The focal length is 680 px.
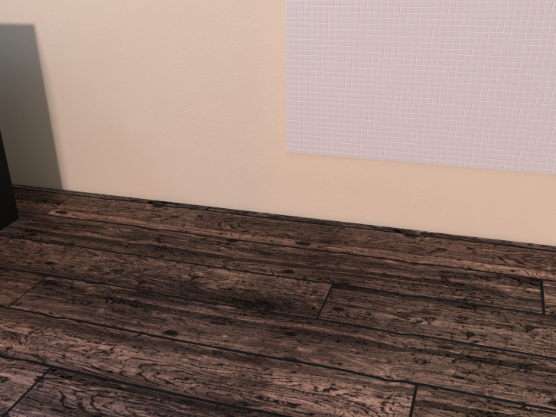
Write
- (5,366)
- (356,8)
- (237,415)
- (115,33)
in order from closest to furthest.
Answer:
1. (237,415)
2. (5,366)
3. (356,8)
4. (115,33)

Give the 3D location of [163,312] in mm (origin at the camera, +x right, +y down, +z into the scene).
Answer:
(-340, 308, 1995)

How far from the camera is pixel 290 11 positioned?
2.26 metres

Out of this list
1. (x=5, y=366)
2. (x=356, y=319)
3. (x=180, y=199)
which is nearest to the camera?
(x=5, y=366)

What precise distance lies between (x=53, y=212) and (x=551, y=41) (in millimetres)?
1883

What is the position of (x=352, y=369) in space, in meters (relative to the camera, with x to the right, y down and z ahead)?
(0.19, 0.41, 1.76)

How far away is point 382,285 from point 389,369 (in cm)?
42

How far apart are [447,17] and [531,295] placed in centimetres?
88

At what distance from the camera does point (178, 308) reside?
6.61ft

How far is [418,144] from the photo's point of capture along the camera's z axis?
233 cm

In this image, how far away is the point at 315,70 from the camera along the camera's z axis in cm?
232

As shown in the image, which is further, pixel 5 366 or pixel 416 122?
pixel 416 122

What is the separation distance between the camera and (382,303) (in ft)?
6.69

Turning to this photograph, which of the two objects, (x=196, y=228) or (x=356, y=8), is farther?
(x=196, y=228)

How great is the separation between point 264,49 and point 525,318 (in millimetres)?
1195

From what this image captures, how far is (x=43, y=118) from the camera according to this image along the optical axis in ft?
8.99

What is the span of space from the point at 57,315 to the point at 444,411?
3.65 ft

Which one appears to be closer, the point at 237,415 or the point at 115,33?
the point at 237,415

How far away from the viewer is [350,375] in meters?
1.74

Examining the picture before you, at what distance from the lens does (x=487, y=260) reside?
2.28m

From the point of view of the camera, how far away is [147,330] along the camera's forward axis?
1.91m

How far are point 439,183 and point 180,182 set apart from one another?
0.99m

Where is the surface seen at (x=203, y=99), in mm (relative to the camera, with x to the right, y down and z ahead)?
(-278, -402, 2492)
